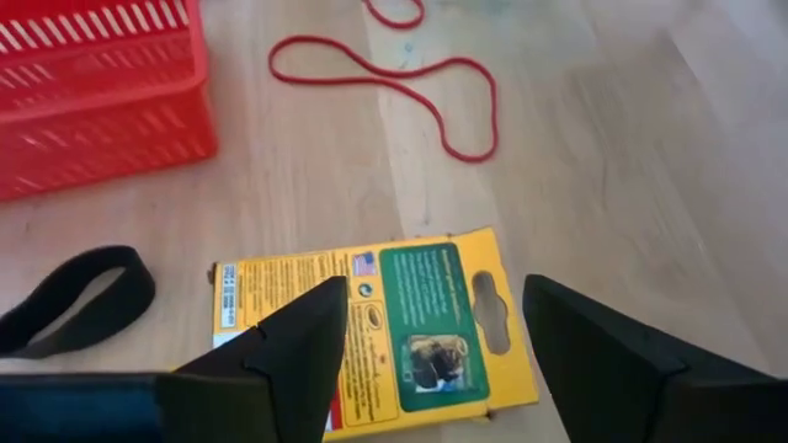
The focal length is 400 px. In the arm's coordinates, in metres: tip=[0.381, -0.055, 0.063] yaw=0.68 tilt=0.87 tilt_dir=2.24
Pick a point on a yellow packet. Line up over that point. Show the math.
Yellow packet: pixel (374, 326)
Spot straight below the gripper: (420, 336)
Offset right in the picture ≈ -0.017 m
Offset up in the picture ≈ 0.004 m
Picture right, in the arm's axes = (cos(yaw), sin(yaw)) = (cos(0.68), sin(0.68)) = (0.778, 0.629)
Picture up, in the arm's axes = (-sin(yaw), cos(yaw)) = (-0.629, 0.778)
Move = offset right × picture right + offset up × picture up = -0.017 × (0.778, 0.629) + 0.004 × (-0.629, 0.778) = (-0.016, -0.008) m
Goal = tip + move = (0.381, -0.055) + (-0.016, -0.008) = (0.365, -0.063) m
Distance to move = √((-0.016)² + (-0.008)²) = 0.018 m
Lined up before the move (within 0.02 m)? 0.018 < 0.02, so yes
